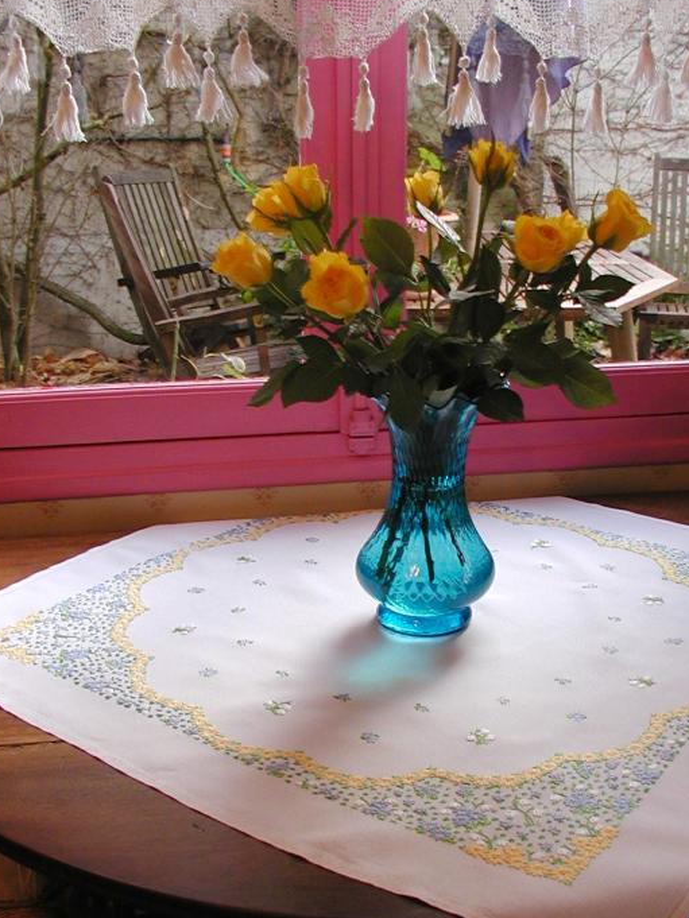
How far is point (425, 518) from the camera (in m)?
1.385
